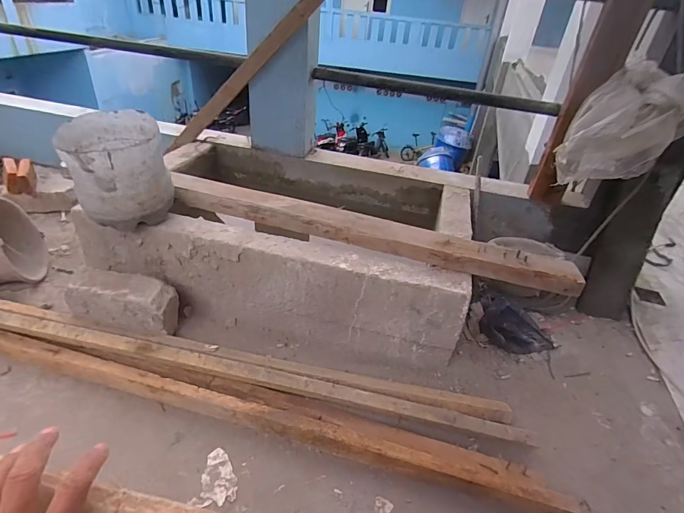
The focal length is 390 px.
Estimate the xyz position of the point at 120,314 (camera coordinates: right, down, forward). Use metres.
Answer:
(-0.630, 0.165, 1.111)

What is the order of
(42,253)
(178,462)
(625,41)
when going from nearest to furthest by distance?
(178,462)
(625,41)
(42,253)

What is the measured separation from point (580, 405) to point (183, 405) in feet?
3.555

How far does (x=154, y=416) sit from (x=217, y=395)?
18.7 centimetres

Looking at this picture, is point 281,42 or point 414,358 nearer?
point 414,358

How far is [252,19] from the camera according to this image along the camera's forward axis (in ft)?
5.074

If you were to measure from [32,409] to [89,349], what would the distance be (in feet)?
0.579

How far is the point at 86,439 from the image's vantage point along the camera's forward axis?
0.897 m

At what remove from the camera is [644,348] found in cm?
133.2

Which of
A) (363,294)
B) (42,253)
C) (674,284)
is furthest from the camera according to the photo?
(674,284)

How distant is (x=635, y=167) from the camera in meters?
1.241

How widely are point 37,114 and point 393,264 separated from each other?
7.016 feet

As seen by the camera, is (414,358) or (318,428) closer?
(318,428)

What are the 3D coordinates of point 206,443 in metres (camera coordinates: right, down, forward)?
(-0.325, 0.450, 0.941)

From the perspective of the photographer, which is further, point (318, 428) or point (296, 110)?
point (296, 110)

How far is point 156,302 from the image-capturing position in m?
1.090

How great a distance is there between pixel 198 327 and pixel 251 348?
191 millimetres

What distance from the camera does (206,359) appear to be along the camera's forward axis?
100.6 centimetres

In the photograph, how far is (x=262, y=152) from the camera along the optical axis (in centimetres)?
171.6

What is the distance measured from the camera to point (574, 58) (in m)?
2.141

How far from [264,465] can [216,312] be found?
51.0 cm

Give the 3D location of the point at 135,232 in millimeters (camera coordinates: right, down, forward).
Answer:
(-602, -70, 1142)

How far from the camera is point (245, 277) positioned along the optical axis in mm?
1148
